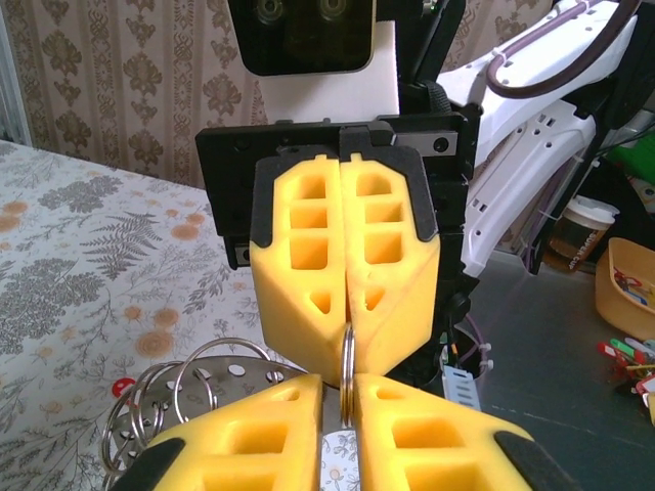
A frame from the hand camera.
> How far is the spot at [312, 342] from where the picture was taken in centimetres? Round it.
Its depth is about 9 centimeters.
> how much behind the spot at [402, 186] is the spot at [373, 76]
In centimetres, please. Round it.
The gap is 3 centimeters.
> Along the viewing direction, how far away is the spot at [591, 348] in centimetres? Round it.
Around 61 centimeters.
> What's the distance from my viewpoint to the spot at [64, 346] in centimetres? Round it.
About 42 centimeters.
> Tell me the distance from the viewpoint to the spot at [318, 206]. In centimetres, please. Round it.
11 centimeters.
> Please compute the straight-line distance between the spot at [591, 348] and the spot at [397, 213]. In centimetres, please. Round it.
Around 65 centimeters, point to point.
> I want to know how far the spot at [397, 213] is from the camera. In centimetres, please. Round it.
Depth: 11 centimeters.
